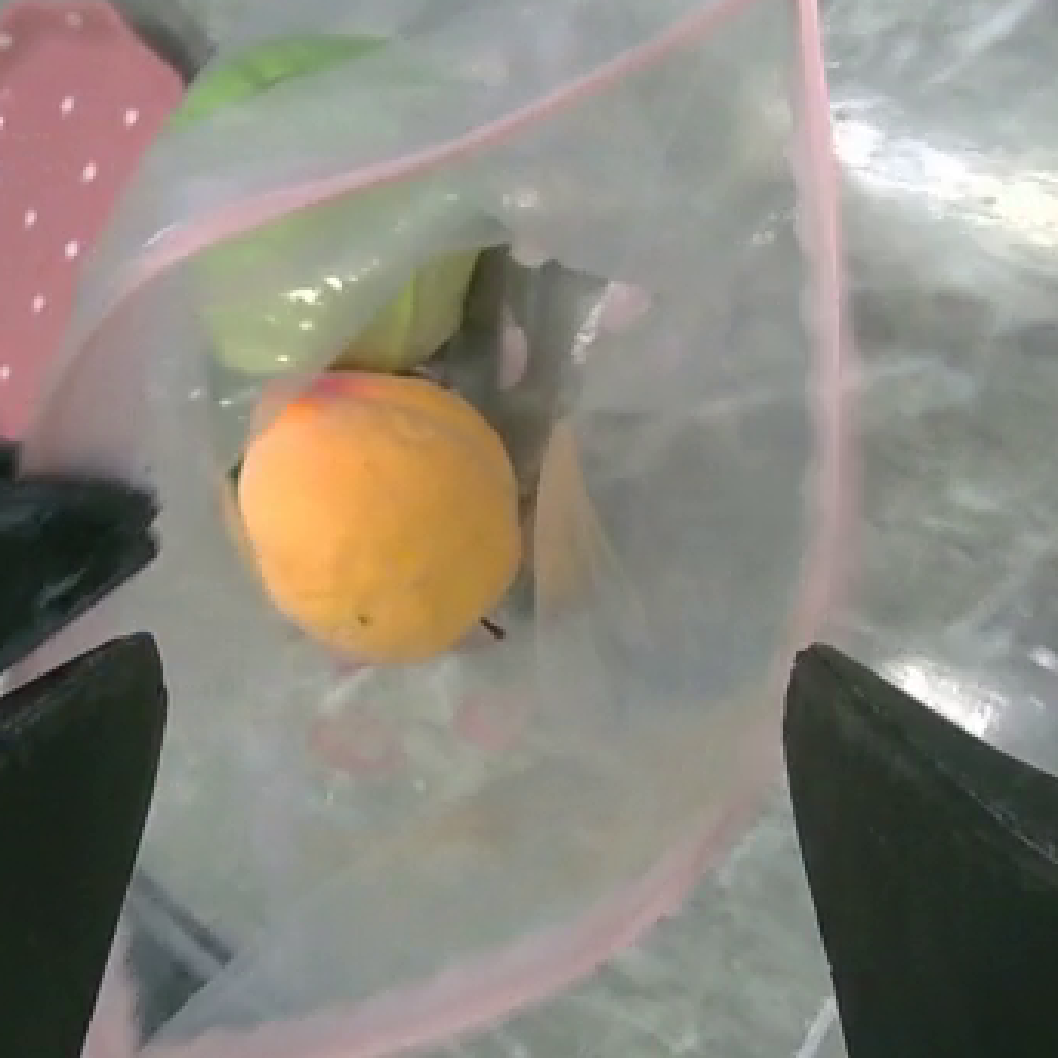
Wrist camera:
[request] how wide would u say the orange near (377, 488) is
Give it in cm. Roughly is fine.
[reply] 7
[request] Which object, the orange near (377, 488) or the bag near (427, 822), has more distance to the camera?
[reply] bag
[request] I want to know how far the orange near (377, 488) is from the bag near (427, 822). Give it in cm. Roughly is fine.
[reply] 15
